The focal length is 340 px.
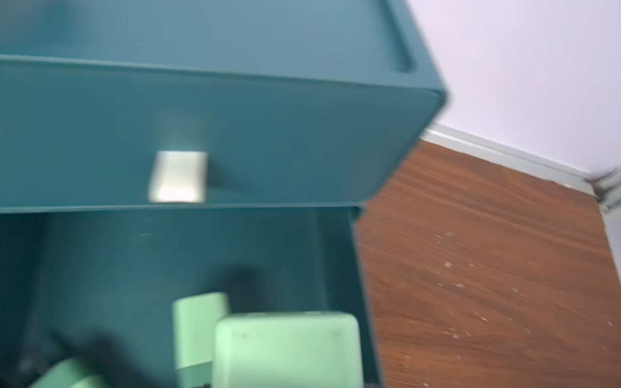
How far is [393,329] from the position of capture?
1.098ft

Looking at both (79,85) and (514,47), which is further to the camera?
(514,47)

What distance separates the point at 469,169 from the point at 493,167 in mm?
41

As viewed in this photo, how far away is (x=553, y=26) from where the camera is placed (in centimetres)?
36.6

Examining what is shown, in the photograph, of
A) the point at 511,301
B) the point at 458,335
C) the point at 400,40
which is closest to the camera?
the point at 400,40

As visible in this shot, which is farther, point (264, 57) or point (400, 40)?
point (400, 40)

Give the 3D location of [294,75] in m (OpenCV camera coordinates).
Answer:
(-0.005, -0.035, 0.109)

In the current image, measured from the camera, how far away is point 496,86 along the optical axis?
1.383 feet

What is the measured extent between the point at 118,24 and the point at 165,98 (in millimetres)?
25

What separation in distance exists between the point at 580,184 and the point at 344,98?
52.5 cm

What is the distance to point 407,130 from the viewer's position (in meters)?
0.14

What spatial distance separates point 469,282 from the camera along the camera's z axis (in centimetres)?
39.3

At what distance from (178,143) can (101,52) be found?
0.04 meters

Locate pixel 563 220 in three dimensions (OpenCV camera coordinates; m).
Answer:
(0.335, 0.036, 0.500)

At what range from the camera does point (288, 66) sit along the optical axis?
0.363 feet

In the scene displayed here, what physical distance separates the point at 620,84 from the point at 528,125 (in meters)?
0.08

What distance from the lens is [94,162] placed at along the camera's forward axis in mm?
116

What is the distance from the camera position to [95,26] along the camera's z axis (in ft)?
0.32

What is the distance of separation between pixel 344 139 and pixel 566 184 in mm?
507

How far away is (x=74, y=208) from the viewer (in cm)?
13.5

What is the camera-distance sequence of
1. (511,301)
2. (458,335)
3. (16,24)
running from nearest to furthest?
1. (16,24)
2. (458,335)
3. (511,301)

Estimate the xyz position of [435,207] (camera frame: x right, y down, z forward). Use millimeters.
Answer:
(150, 17, 439)
